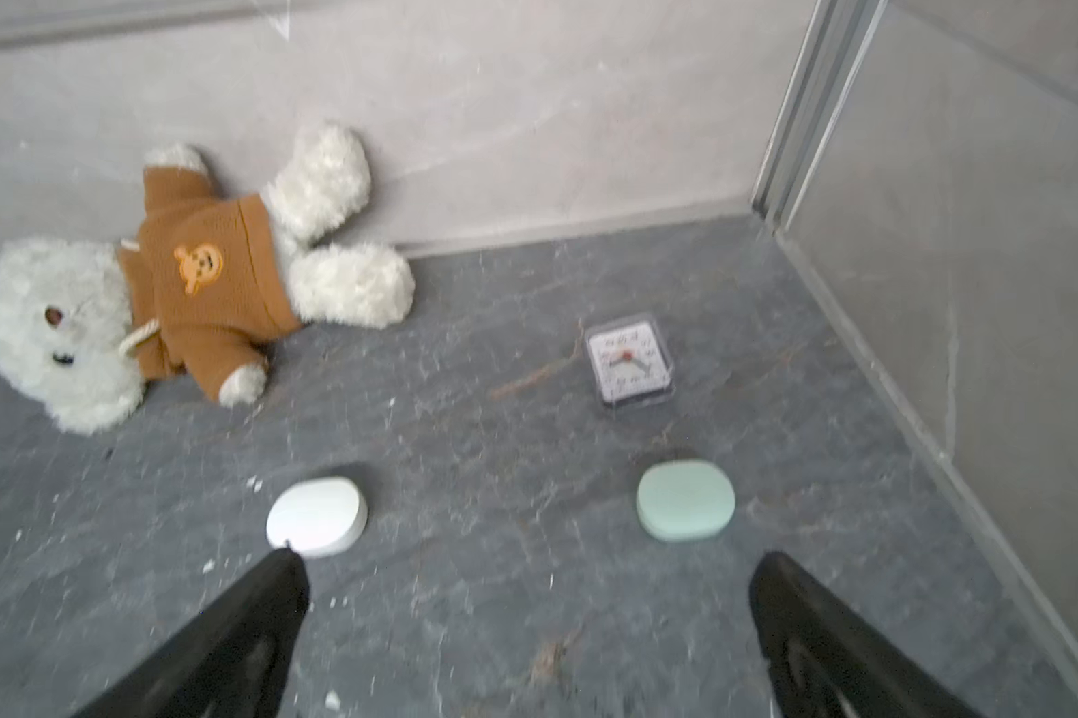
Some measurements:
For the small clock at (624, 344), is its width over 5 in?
No.

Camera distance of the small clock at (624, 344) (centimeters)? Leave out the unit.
36.3

